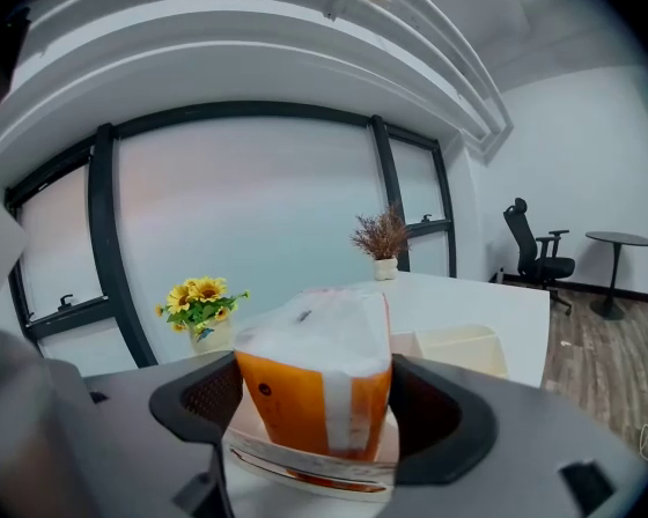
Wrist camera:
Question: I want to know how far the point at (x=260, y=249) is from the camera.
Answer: Roughly 0.857 meters.

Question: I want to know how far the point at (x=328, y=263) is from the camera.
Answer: Roughly 1.037 meters.

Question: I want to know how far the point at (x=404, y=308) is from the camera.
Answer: Roughly 0.394 meters.

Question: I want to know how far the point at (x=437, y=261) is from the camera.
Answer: Roughly 1.639 meters.

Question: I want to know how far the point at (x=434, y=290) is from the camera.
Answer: Roughly 0.455 meters.

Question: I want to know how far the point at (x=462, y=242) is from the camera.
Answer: Roughly 1.572 meters.

